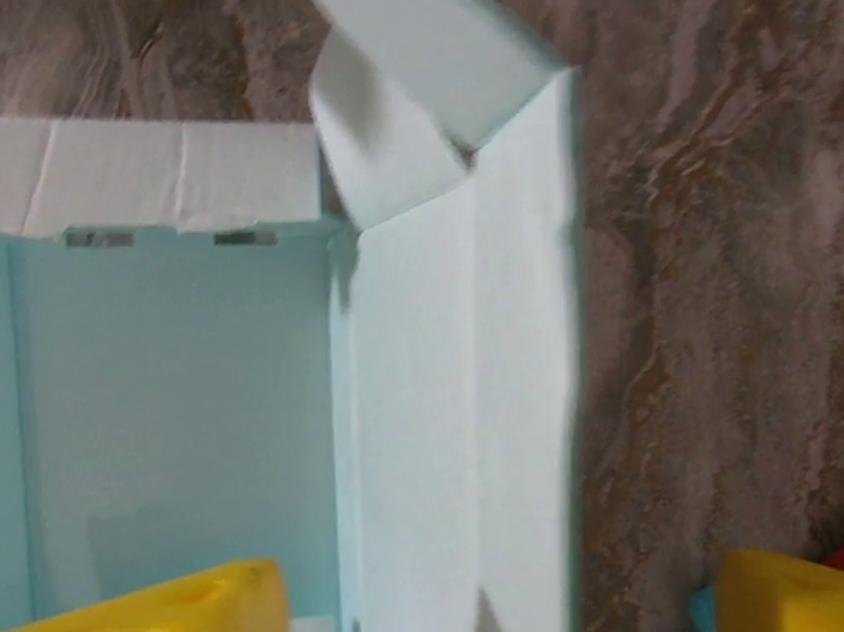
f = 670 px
(1) Relative to the gripper, how far over to the left or right is the paper box at <204, 370>?
(a) 4 inches left
(b) 4 inches right
Solution: a
(2) How much approach distance remains between the fingertips and the paper box at <204, 370>?
(a) 5 inches
(b) 3 inches
Solution: a
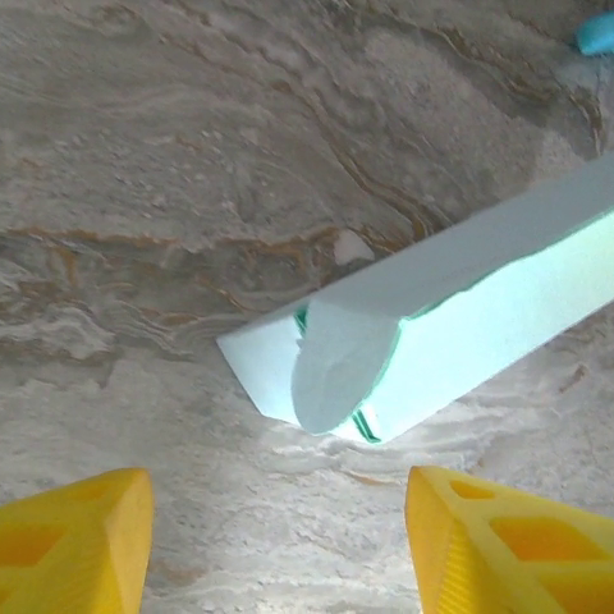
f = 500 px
(3) How much approach distance remains between the fingertips and the paper box at <362, 358>?
(a) 1 inch
(b) 2 inches
(c) 3 inches
(d) 4 inches
Solution: a
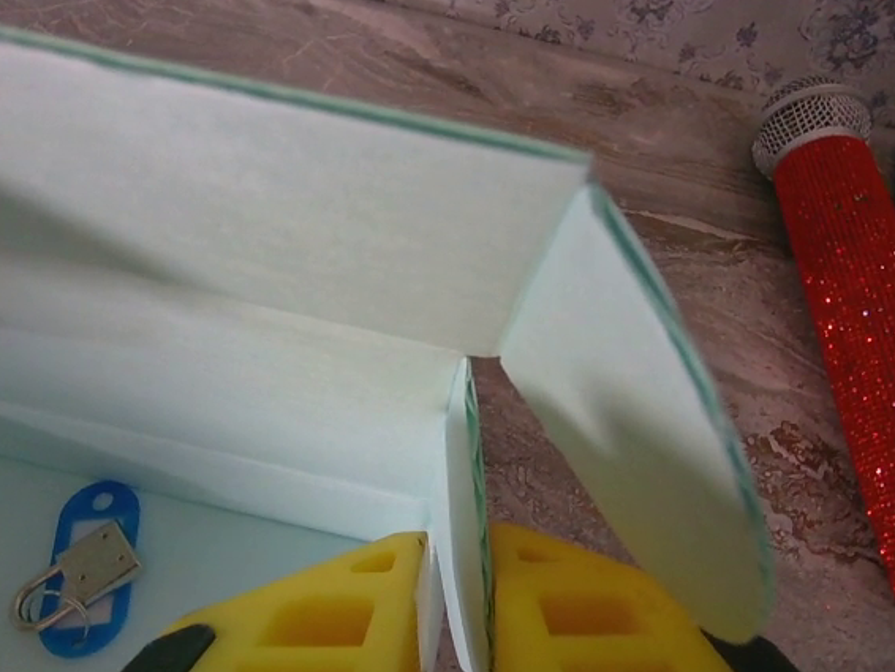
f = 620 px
(4) How much approach distance remains between the fingertips and the red glitter microphone at <884, 340>?
(a) 3 inches
(b) 5 inches
Solution: b
